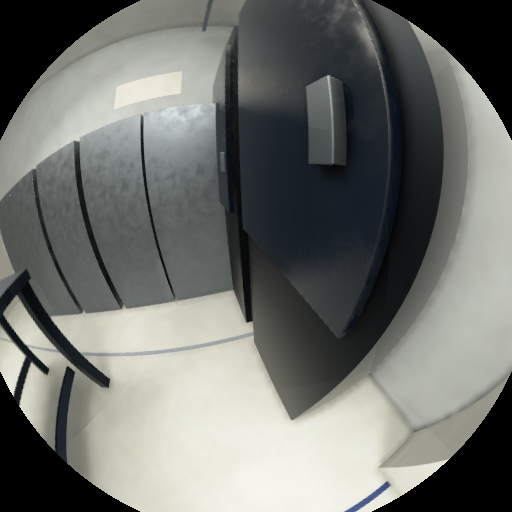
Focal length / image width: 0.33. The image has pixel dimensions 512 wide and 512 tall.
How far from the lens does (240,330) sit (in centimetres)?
105.7

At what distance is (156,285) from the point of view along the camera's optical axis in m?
1.17

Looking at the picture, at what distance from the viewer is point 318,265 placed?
8.44 inches

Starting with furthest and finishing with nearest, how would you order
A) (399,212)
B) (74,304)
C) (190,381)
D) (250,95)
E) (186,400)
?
(74,304)
(190,381)
(186,400)
(250,95)
(399,212)

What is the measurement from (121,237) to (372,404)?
1.86 m

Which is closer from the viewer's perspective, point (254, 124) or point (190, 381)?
point (254, 124)

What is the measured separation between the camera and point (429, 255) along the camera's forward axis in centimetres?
10.7

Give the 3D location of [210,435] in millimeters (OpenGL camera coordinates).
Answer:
(-211, -833, -443)

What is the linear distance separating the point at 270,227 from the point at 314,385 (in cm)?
39.5

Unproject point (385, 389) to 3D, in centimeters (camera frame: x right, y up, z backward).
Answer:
(71.0, -73.1, -51.9)

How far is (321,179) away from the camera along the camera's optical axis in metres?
0.17

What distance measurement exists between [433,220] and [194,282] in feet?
4.52

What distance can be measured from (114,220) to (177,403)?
1186 millimetres

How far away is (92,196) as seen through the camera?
71.0 centimetres

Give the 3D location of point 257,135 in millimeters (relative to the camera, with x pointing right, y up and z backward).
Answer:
(3, 266, -308)

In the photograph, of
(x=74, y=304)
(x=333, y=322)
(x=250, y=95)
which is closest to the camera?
(x=333, y=322)

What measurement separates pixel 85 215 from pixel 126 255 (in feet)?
1.56

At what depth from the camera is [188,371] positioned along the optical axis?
2.502 ft

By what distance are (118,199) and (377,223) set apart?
126.8 cm

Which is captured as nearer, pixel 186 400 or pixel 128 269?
pixel 186 400

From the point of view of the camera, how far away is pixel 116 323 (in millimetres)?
991

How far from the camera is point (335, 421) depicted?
0.47 meters

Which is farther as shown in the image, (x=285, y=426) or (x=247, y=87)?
(x=285, y=426)
